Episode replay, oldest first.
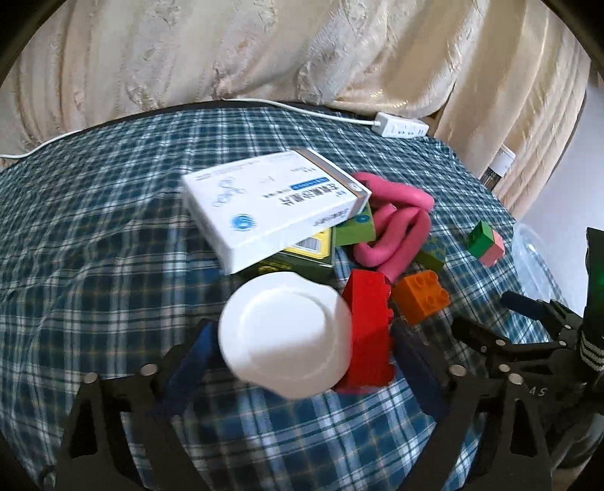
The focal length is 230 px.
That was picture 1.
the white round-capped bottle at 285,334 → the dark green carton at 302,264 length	0.041 m.
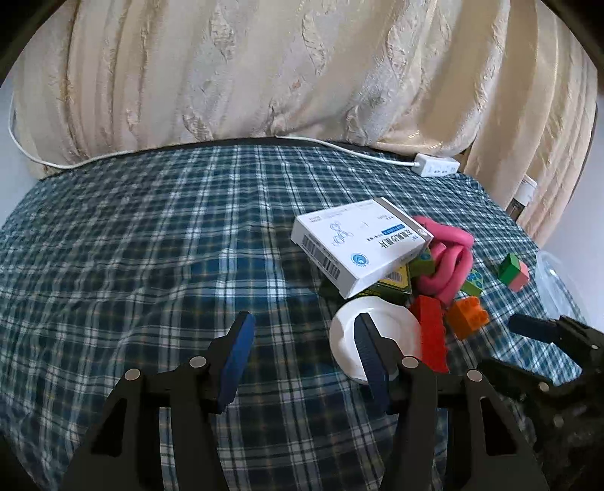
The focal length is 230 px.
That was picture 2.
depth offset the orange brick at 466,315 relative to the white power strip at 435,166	-0.269 m.
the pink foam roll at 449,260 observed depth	0.194 m.
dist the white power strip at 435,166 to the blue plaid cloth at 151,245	0.534 m.
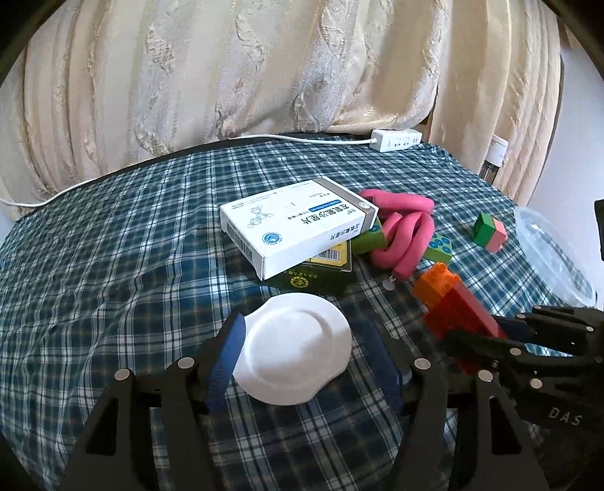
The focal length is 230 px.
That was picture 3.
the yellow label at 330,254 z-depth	0.156 m.
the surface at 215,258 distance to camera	0.189 m.
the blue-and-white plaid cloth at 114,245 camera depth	0.194 m.
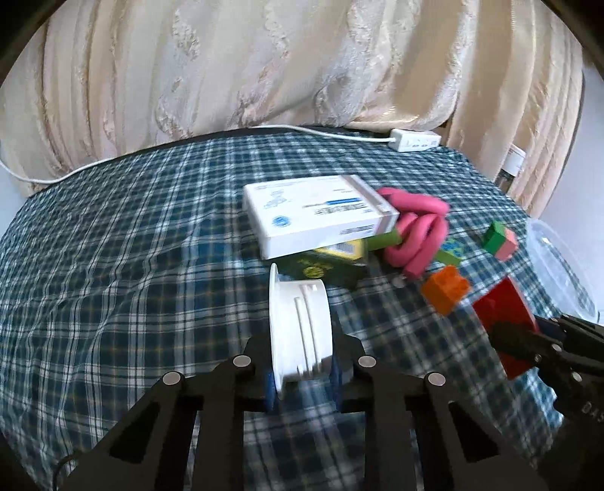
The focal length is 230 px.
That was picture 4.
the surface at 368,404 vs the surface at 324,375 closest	The surface at 368,404.
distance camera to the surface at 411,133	0.405 m.
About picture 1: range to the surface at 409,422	0.102 m.
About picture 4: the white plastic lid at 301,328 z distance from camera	0.092 m.
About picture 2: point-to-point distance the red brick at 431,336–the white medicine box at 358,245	0.080 m.
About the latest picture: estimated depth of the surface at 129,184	0.265 m.
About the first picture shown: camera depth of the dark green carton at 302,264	0.126 m.
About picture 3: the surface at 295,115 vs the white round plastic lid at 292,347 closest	The white round plastic lid at 292,347.
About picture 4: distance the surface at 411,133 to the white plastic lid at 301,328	0.486 m.
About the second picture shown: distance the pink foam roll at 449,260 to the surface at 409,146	0.348 m.
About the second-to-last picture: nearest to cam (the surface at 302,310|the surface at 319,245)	The surface at 302,310.
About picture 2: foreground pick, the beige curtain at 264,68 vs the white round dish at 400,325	The white round dish.
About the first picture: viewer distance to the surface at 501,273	0.214 m.
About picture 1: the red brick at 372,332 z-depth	0.102 m.
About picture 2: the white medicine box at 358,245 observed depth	0.145 m.
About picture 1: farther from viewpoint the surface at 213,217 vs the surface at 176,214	The surface at 176,214.
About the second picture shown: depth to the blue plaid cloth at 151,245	0.189 m.
